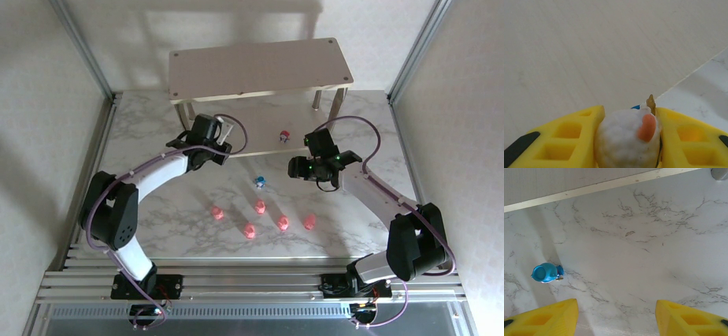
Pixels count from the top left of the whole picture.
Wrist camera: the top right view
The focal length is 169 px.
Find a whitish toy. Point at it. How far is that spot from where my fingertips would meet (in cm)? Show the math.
Where the fingertips would meet: at (630, 116), depth: about 9.5 cm
Whitish toy: at (620, 144), depth: about 6.3 cm
Ahead = object depth - fingertip depth = 6.3 - 9.5 = -3.2 cm
Right of the fingertips: about -0.4 cm
Down from the fingertips: about 0.1 cm
Total distance = sqrt(ahead^2 + right^2 + down^2) = sqrt((-3.2)^2 + (-0.4)^2 + 0.1^2) = 3.2 cm
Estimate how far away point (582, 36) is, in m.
0.16
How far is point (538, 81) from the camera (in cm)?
14.9
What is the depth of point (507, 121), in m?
0.14
